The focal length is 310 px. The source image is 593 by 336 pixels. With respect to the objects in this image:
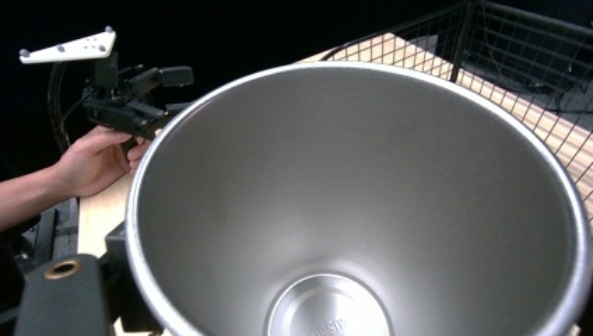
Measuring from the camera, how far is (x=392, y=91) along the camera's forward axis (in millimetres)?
85

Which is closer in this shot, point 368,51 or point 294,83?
point 294,83

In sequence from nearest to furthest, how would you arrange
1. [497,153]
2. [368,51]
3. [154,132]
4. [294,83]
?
[497,153] → [294,83] → [154,132] → [368,51]

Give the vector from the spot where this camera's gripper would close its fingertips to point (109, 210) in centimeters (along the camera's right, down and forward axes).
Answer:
(-24.8, 4.9, 27.6)

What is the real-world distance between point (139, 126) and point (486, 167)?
334 mm

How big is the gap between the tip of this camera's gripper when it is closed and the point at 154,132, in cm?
28.3

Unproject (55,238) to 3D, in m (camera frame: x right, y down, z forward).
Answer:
(-1.030, 0.303, 1.290)

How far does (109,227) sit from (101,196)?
6.2cm

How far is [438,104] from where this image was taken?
78mm

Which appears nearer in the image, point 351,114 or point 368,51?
point 351,114

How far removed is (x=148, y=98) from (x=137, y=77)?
29 millimetres

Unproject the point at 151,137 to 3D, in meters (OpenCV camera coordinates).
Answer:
(-0.159, -0.033, 0.335)

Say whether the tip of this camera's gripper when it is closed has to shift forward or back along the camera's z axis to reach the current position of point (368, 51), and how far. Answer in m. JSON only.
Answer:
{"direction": "forward", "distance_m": 0.460}

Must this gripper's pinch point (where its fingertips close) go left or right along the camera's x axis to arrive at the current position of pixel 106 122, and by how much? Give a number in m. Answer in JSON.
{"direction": "left", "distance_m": 0.221}

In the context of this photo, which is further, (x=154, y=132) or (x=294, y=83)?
(x=154, y=132)

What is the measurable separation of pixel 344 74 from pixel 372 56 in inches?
20.38

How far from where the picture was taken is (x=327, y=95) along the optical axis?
91mm

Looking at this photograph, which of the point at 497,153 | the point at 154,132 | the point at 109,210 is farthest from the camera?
the point at 109,210

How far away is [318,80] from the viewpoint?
89mm

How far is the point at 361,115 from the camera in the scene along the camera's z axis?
93 millimetres

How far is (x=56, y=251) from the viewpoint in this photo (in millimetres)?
1258

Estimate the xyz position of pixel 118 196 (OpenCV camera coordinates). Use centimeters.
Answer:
(-23.7, 3.9, 40.3)

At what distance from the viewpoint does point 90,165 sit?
0.37 m

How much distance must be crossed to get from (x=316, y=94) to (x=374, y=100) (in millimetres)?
17

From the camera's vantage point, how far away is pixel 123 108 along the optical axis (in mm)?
333

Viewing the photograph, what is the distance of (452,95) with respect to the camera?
2.95 inches
